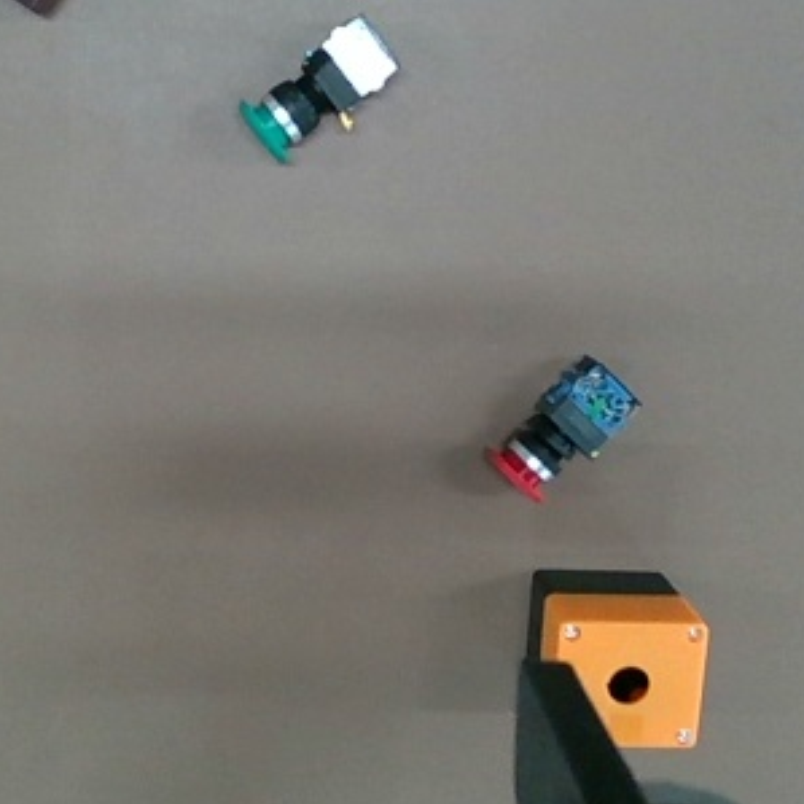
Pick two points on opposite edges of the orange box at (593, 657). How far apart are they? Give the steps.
Real span: about 8.9 cm
Opposite edges: (531, 654), (706, 663)
Span in pixels = sqrt((706 - 531)^2 + (663 - 654)^2) = 175 px
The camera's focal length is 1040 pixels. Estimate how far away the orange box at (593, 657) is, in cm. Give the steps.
Distance from the camera = focal length * real span / span in pixels = 1040 * 8.9 / 175 = 52.9 cm
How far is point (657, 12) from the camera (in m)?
0.535
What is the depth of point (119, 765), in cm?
61.3
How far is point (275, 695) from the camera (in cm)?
60.5
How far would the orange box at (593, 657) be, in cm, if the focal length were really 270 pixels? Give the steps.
Distance from the camera = focal length * real span / span in pixels = 270 * 8.9 / 175 = 13.7 cm
